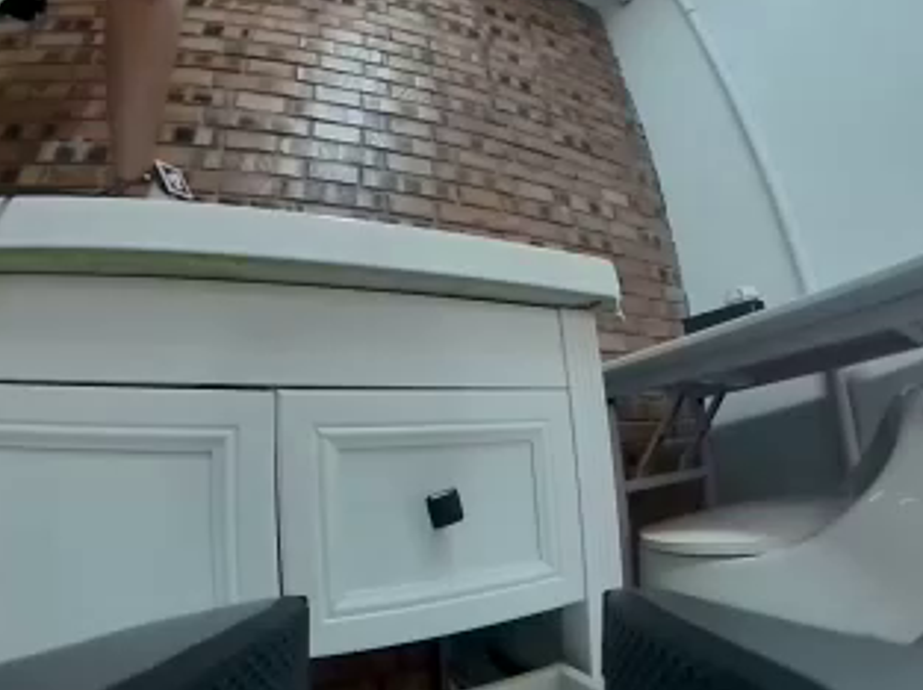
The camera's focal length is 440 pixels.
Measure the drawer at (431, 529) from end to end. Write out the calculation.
Actual size ≈ 21.5 cm
Endpoints: (430, 394), (433, 636)
Size in the image = √((433 − 430)² + (636 − 394)²) = 242 px
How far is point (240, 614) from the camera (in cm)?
7.7
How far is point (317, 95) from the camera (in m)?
0.917
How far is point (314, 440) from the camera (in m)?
0.355
